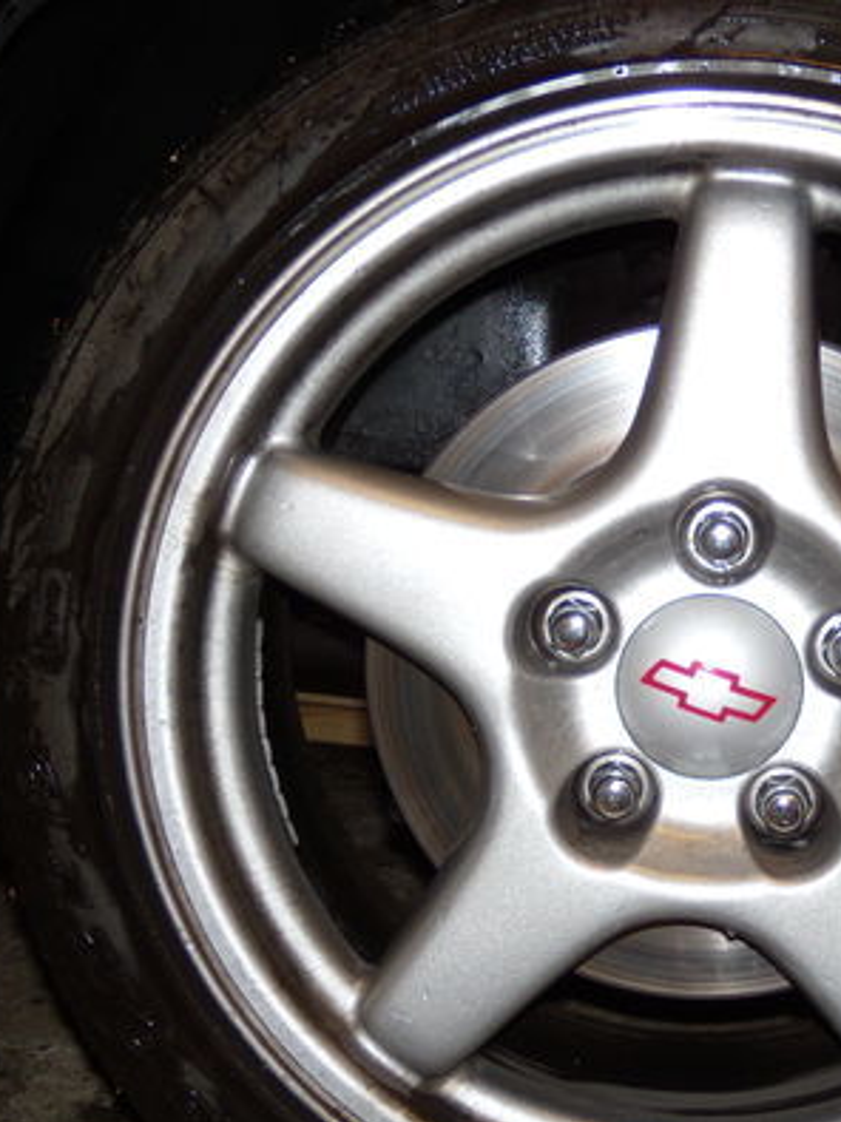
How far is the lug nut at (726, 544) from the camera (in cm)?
78.0
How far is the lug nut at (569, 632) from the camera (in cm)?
78.3
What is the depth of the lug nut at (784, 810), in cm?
79.2
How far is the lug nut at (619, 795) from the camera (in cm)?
79.0
